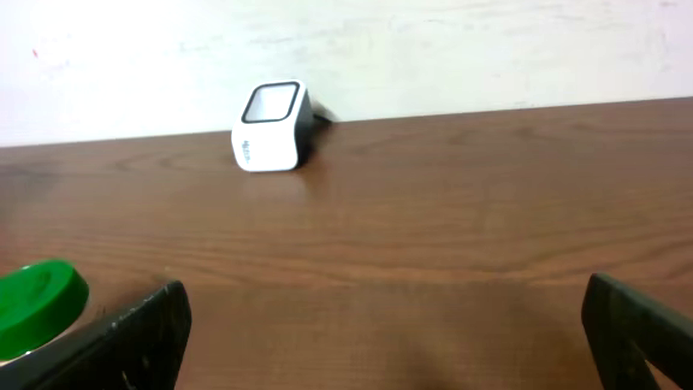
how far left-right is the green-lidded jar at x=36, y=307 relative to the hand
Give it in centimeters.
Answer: 22 centimetres to the left to line up with the green-lidded jar at x=36, y=307.
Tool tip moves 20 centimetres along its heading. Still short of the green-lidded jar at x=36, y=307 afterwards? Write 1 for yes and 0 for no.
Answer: 0
